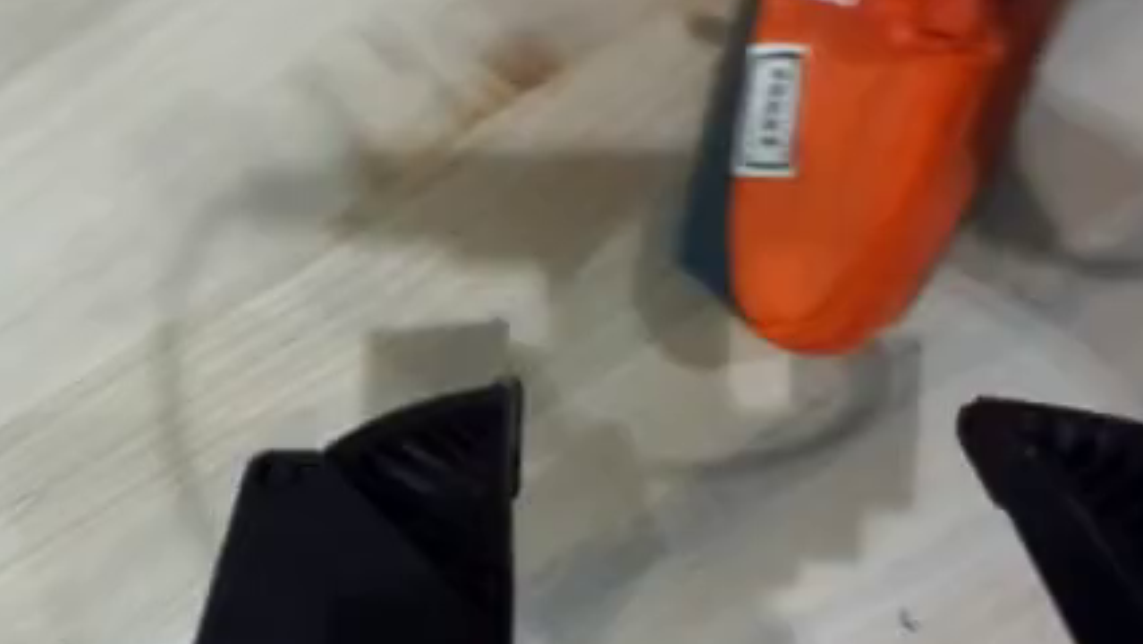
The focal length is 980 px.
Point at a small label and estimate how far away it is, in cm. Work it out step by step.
Pixel: (766, 135)
Edge pixels: (764, 175), (775, 47)
Span in pixels = √((775 − 764)² + (175 − 47)²) = 128 px
Actual span ≈ 3.7 cm
Depth = focal length × actual span / span in pixels = 980 × 3.7 / 128 = 28.3 cm
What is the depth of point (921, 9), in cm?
24.4
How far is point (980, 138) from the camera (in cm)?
26.7
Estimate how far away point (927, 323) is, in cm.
33.7
